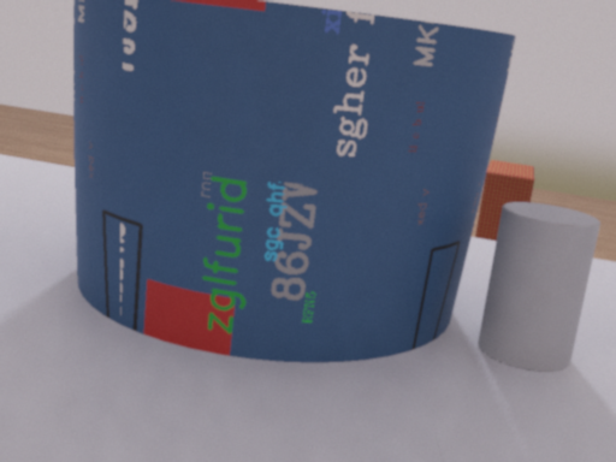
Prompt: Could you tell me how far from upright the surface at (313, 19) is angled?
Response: 1°

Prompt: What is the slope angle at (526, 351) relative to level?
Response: 90°

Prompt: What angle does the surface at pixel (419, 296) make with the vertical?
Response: 4°

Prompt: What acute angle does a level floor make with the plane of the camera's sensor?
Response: 76°

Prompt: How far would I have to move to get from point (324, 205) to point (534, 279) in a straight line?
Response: 4 inches

